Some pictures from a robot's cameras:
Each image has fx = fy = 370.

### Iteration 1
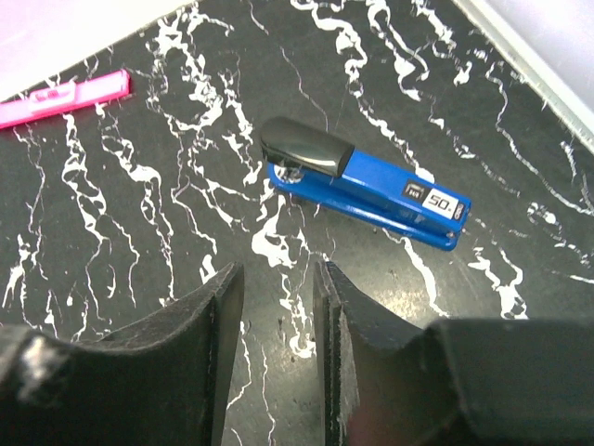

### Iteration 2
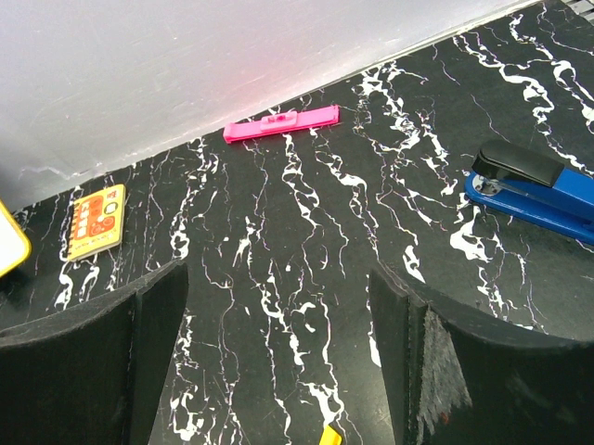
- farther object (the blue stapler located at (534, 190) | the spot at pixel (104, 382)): the blue stapler located at (534, 190)
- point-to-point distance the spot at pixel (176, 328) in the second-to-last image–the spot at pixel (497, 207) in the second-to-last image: 247 millimetres
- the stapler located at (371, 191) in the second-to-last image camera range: 233 millimetres
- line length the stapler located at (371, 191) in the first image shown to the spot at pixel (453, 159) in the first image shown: 85 millimetres
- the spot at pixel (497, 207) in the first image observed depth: 255 millimetres
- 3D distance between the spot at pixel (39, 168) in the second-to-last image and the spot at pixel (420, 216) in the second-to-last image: 353 millimetres
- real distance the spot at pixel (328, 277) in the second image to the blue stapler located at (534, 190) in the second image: 191 millimetres
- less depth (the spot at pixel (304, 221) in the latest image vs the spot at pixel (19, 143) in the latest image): the spot at pixel (304, 221) in the latest image
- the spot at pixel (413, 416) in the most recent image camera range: 97 millimetres
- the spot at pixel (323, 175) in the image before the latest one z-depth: 238 millimetres
